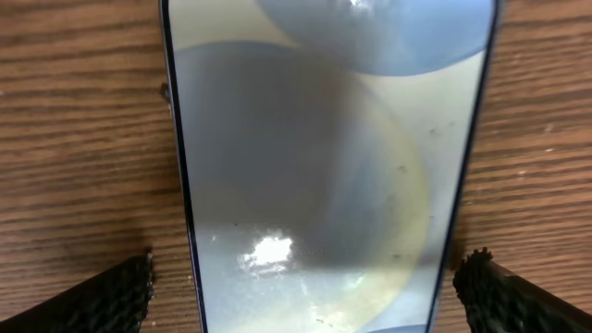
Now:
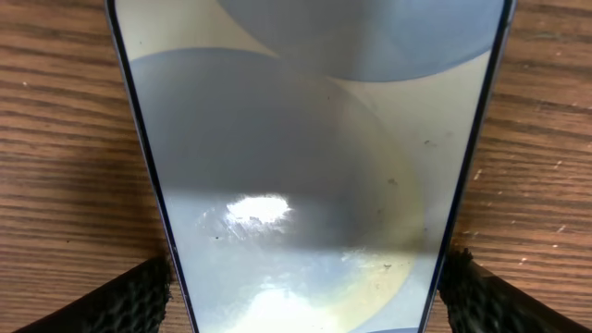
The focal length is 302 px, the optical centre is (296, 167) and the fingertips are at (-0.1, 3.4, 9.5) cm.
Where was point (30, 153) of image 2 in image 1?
[16, 161]
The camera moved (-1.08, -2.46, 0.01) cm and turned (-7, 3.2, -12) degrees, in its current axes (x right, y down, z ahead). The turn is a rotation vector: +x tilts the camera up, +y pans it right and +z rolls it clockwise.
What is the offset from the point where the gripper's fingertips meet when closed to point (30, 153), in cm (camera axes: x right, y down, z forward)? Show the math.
Match in image 1: (16, 161)
Lens distortion: small
With the camera's turn undone = (16, 161) rotated by (7, -3.2, 12) degrees = (-12, 58)
Parallax in y = 58 - 153 = -95 px
Pixels from centre = 58 - 167 = -109 px
Depth = (focal length · move down - pixels from centre · move ahead) / parallax = (302 · (-2.46) - (-109) · 0.01) / (-95) = (-742.92 - (-1.09)) / (-95) = -741.83 / (-95) = 7.8 cm
Right of the camera = (x - centre x) · depth / focal length = (30 - 296) · 7.8 / 302 = -6.9 cm
Down from the camera = (y - centre y) · depth / focal length = (153 - 167) · 7.8 / 302 = -0.4 cm
From the fingertips = (right, down, depth) - fingertips = (-6.9, -0.4, 7.8) - (-0.1, 3.4, 9.5) = (-6.8, -3.8, -1.7) cm
Would the fingertips close on that exact spot? no
